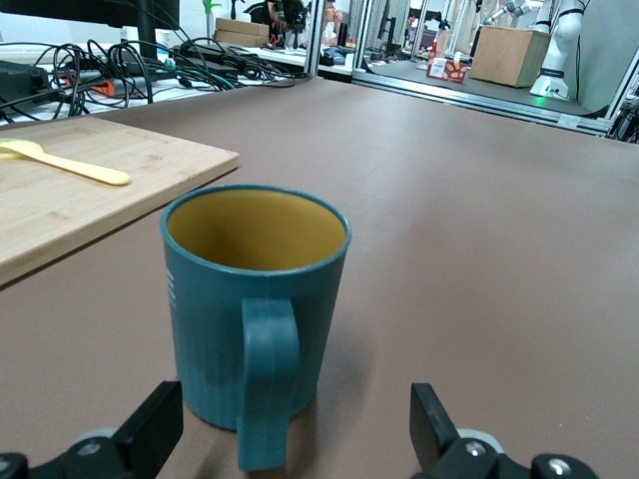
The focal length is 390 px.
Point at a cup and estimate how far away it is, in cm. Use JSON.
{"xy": [255, 315], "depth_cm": 13.0}
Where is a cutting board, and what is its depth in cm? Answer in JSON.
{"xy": [90, 196], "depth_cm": 33.2}
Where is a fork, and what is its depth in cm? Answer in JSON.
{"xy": [66, 163], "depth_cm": 37.0}
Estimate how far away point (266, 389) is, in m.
0.128
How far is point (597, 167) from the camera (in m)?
0.802
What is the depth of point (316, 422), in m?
0.193
